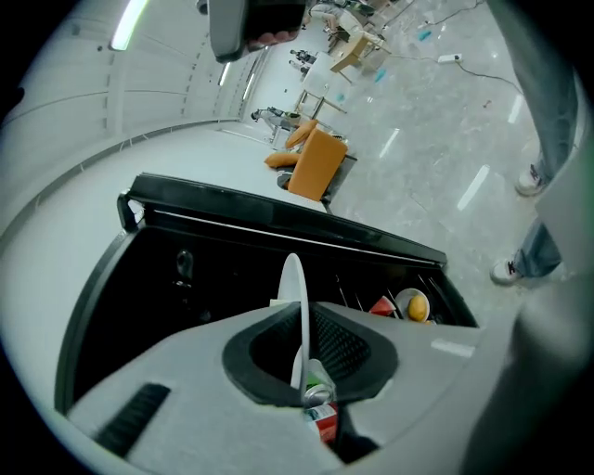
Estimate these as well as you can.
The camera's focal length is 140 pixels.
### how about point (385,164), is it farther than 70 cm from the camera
Yes.

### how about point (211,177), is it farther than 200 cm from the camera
No.

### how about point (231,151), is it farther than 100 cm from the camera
Yes.

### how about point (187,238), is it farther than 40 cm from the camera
No.

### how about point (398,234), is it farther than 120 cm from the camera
No.

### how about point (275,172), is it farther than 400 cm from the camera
No.

